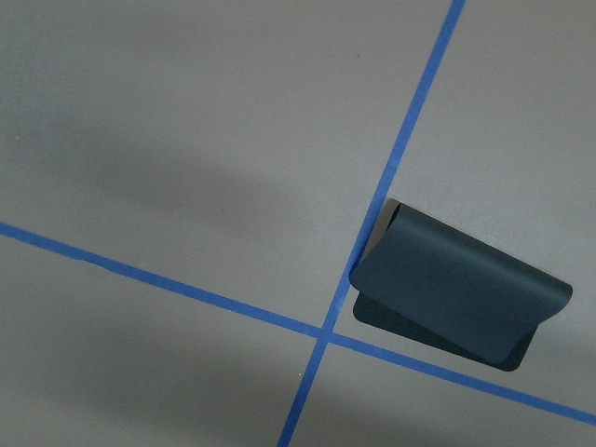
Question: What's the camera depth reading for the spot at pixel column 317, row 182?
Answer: 362 millimeters

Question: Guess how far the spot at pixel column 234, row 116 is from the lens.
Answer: 350 millimeters

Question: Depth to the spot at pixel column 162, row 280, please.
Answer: 367 millimeters

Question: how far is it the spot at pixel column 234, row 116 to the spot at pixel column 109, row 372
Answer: 247 millimeters

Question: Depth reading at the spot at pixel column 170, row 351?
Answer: 377 millimeters

